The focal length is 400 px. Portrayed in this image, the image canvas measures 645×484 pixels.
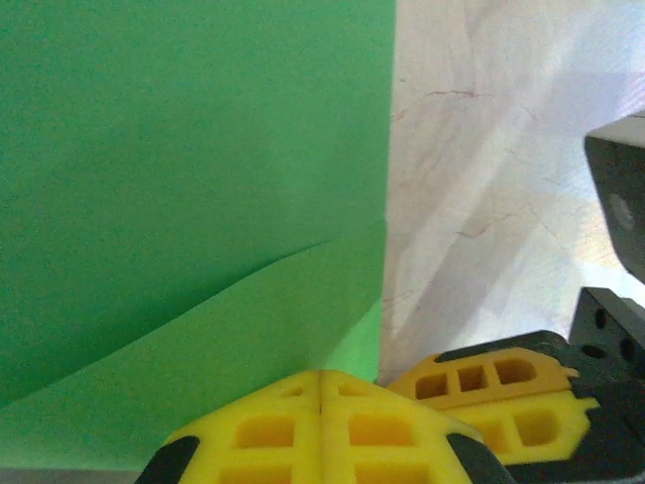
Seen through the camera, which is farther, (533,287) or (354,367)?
(533,287)

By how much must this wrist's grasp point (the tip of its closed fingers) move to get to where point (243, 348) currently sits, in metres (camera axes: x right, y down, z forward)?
(-0.015, -0.015, -0.016)

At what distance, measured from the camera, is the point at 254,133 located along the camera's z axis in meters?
0.07

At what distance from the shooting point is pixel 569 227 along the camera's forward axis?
0.801 ft

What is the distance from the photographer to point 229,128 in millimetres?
67

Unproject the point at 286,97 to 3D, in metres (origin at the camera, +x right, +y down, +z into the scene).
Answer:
(-0.006, -0.027, 0.073)

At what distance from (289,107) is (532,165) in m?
0.14

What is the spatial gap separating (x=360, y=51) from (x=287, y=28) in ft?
0.07

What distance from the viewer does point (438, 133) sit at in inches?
4.44

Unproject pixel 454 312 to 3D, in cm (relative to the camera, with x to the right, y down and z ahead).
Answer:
(5.3, 2.7, 15.3)

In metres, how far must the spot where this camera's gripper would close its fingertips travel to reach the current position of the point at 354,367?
0.02

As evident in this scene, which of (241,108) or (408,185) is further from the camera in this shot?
(408,185)

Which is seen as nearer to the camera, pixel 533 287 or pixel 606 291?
pixel 606 291

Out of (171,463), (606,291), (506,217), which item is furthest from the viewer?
(506,217)

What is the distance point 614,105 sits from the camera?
0.801 ft

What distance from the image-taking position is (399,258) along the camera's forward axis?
11.5cm

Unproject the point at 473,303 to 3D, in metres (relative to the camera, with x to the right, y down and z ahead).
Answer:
(0.065, 0.025, 0.164)

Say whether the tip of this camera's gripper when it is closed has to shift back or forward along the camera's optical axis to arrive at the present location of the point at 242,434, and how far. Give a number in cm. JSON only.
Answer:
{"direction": "back", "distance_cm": 2.3}

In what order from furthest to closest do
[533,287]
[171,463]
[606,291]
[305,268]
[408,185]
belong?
1. [533,287]
2. [606,291]
3. [408,185]
4. [305,268]
5. [171,463]

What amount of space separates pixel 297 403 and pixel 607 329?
0.11 m

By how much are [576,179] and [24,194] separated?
260 mm

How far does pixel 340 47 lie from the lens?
0.08 meters

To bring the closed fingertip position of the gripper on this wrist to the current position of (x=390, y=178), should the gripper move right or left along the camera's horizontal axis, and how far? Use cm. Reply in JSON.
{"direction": "right", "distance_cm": 1.8}

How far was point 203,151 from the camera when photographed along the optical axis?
0.07 m

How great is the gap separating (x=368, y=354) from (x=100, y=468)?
7.2 centimetres

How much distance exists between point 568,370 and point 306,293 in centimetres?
7.7

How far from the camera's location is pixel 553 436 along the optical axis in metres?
0.09
